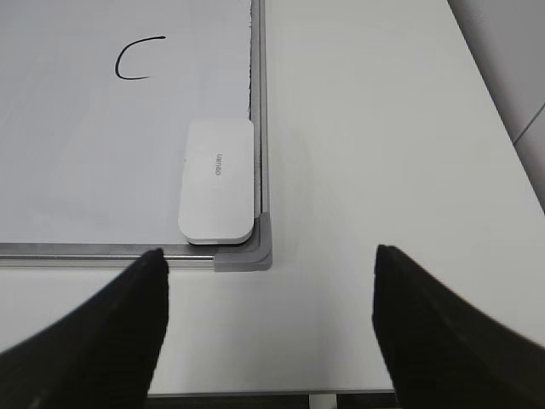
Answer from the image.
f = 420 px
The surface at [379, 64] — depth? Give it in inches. 19.8 inches
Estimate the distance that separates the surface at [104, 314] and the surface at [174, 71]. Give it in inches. 16.6 inches
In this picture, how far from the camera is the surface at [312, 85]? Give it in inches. 18.7 inches
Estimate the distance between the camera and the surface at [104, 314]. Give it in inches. 3.3 inches
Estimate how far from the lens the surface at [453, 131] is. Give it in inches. 17.5 inches
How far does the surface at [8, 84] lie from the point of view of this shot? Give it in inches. 17.4 inches
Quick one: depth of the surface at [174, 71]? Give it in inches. 18.4 inches
